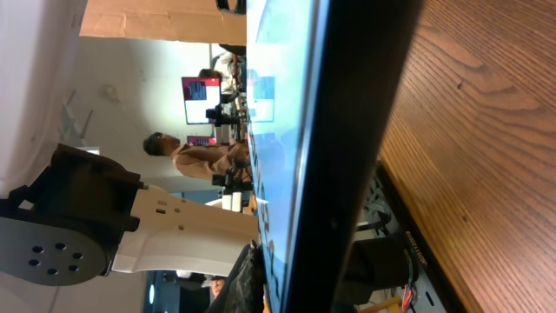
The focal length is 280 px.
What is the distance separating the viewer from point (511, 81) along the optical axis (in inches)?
9.95

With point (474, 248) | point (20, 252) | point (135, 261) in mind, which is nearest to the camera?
point (20, 252)

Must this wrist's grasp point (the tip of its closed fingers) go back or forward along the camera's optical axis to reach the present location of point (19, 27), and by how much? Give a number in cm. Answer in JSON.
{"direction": "forward", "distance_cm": 4.5}

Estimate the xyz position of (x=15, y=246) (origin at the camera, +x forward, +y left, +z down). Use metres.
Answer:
(0.183, 0.171, 0.060)

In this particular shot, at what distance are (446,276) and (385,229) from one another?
0.291ft

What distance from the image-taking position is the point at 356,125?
0.04m

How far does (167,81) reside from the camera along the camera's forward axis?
142.00 inches

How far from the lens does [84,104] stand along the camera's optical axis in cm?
363.0

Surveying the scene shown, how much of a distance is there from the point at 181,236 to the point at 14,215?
108 millimetres

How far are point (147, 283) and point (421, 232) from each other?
4259mm

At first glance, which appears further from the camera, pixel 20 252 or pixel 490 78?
pixel 490 78

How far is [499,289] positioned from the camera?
0.27 meters

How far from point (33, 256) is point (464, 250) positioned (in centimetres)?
38.8

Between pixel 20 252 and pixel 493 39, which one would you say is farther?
pixel 493 39

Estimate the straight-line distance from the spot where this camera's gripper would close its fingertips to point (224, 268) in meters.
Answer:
0.18

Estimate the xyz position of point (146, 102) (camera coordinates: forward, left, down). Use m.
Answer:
(3.666, 1.684, -0.690)

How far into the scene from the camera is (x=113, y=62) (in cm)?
352.4

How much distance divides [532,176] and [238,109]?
2.52 meters

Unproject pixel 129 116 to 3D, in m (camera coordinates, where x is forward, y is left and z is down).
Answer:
(3.706, 1.922, -0.503)

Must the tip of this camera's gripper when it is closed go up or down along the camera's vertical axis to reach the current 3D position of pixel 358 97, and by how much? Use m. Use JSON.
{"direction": "up", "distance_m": 0.042}

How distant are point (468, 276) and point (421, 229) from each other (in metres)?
0.08

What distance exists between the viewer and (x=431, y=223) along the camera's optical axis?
13.76 inches

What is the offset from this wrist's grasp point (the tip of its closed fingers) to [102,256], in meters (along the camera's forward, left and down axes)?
(0.104, 0.123, 0.038)

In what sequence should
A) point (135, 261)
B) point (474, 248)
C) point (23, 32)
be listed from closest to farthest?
point (23, 32)
point (135, 261)
point (474, 248)

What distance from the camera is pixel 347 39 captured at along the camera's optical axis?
0.03 meters

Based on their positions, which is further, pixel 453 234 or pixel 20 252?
pixel 453 234

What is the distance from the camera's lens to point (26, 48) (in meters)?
0.14
